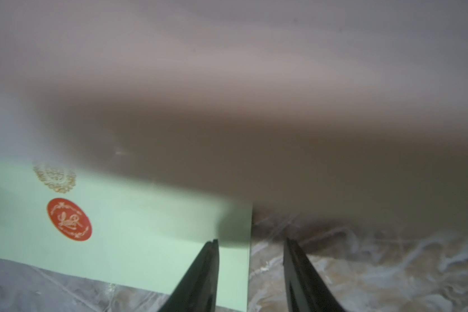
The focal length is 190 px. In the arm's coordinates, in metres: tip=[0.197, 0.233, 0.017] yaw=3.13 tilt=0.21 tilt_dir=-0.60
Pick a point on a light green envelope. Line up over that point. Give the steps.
Light green envelope: pixel (153, 225)
Going straight down, the gripper lands at: (254, 242)
Error right in the picture ~ -0.058 m
Error up in the picture ~ 0.002 m
Picture right, in the arm's axes = (cos(yaw), sin(yaw)) = (cos(3.13), sin(3.13)) = (-1.000, 0.012)
Picture up, in the arm's axes = (-sin(yaw), cos(yaw)) = (-0.012, -1.000)
Move = error right * picture right + error up * picture up = -0.058 * (-1.000, 0.012) + 0.002 * (-0.012, -1.000) = (0.058, -0.003) m
Target = tip + move = (0.197, 0.233) + (0.058, -0.003) = (0.255, 0.230) m
Length of the move = sqrt(0.058**2 + (-0.003)**2) = 0.058 m
Lined up before the move (within 0.02 m)? 0.058 >= 0.02, so no
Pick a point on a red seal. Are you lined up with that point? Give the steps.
Red seal: pixel (69, 219)
Going straight down, the gripper lands at: (254, 242)
Error right in the picture ~ -0.116 m
Error up in the picture ~ -0.001 m
Picture right, in the arm's axes = (cos(yaw), sin(yaw)) = (cos(3.13), sin(3.13)) = (-1.000, 0.012)
Picture up, in the arm's axes = (-sin(yaw), cos(yaw)) = (-0.012, -1.000)
Move = error right * picture right + error up * picture up = -0.116 * (-1.000, 0.012) + (-0.001) * (-0.012, -1.000) = (0.116, 0.000) m
Target = tip + move = (0.197, 0.233) + (0.116, 0.000) = (0.313, 0.233) m
Length of the move = sqrt(0.116**2 + 0.000**2) = 0.116 m
Lined up (within 0.02 m)? 0.116 >= 0.02, so no
